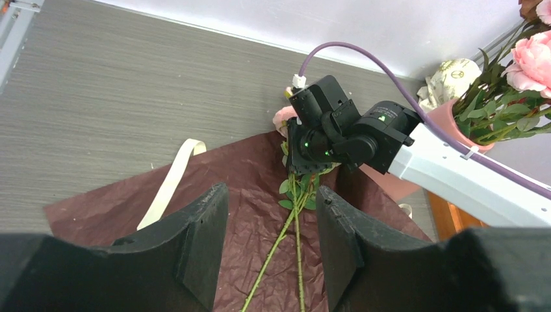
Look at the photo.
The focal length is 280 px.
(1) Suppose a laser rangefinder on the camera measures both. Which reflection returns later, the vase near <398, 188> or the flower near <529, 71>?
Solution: the vase
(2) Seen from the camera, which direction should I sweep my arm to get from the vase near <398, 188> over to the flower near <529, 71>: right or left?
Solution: right
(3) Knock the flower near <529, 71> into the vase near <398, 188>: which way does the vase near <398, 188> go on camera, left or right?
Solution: left
